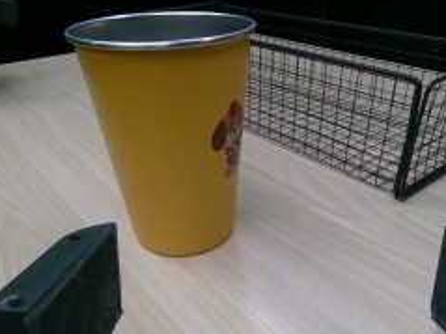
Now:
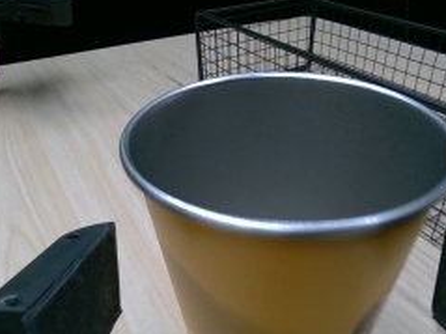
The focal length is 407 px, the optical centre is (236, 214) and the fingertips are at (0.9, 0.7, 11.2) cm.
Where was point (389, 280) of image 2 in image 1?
[232, 92]
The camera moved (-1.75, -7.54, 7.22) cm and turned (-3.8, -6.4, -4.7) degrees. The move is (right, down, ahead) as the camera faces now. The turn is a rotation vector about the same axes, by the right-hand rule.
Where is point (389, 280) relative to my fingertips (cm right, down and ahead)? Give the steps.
Match in image 1: (232, 92)
Lens distortion: small
Without the rotation = (232, 92) rotated by (3.8, 6.4, 4.7) degrees = (289, 63)
Shift in y = 63 - 280 = -217 px
Pixels from centre = 63 - 214 = -151 px
Depth = (focal length * move down - pixels from centre * move ahead) / shift = (407 * (-7.54) - (-151) * 7.22) / (-217) = (-3068.78 - (-1090.22)) / (-217) = -1978.56 / (-217) = 9.1 cm
Right of the camera = (x - centre x) * depth / focal length = (389 - 236) * 9.1 / 407 = 3.4 cm
Down from the camera = (y - centre y) * depth / focal length = (280 - 214) * 9.1 / 407 = 1.5 cm
Offset = (right, down, depth) - fingertips = (3.4, 1.5, 9.1) - (0.9, 0.7, 11.2) = (2.5, 0.8, -2.1) cm
If I closed now, would that point be between the fingertips? maybe
